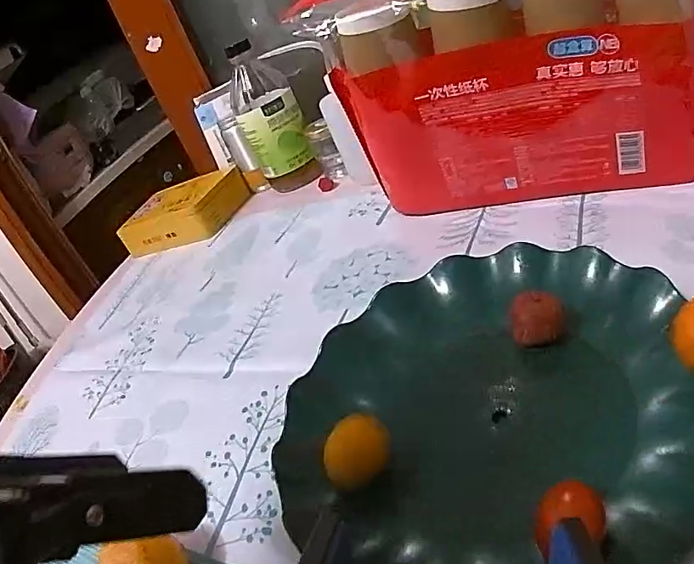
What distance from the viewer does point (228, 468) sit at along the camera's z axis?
1.019 ft

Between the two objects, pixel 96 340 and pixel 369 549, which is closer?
pixel 369 549

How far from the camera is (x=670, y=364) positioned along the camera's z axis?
222 mm

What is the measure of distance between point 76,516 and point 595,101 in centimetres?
38.1

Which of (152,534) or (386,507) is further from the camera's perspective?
(386,507)

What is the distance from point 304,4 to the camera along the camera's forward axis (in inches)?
14.37

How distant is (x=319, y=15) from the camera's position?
362 mm

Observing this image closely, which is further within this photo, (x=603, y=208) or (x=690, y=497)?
(x=603, y=208)

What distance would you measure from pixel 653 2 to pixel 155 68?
0.675 meters

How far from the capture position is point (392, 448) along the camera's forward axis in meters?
0.265

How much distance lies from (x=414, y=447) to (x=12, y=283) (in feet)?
5.056

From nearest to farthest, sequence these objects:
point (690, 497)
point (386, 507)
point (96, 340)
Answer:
point (690, 497) → point (386, 507) → point (96, 340)

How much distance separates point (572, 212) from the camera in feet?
1.246

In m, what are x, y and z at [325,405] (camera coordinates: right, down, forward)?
(-0.013, 0.070, 0.293)

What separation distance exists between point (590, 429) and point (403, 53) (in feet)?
0.939

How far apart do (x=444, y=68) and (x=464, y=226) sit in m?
0.134

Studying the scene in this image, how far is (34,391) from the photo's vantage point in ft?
1.810

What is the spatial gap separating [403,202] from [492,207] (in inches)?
3.02

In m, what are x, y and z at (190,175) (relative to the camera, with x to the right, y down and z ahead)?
(-0.551, -0.386, 1.747)

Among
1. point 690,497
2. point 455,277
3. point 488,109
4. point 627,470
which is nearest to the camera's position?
point 690,497

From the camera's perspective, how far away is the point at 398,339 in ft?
1.052

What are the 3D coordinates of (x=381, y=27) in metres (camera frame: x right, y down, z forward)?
(0.016, -0.185, 0.344)

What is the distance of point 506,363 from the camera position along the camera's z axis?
0.277 m
